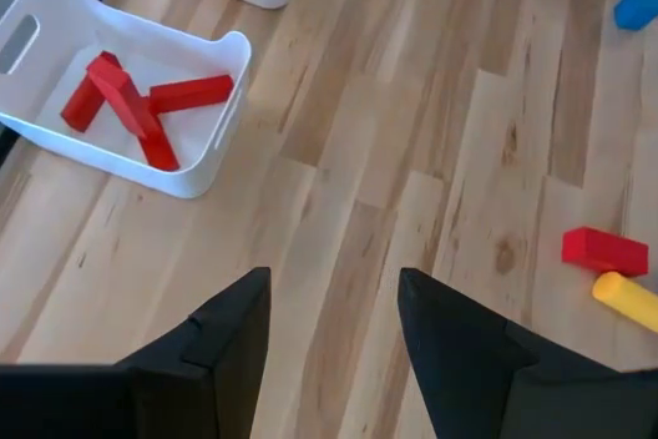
Carrying the white bin at x=165, y=56 to the yellow cylinder means a horizontal move to the right in the frame.
Compared with the white bin at x=165, y=56, the red bar block at x=605, y=252 sits to the right in the photo.
the on-screen vertical direction for getting the white bin at x=165, y=56 to the yellow cylinder is down
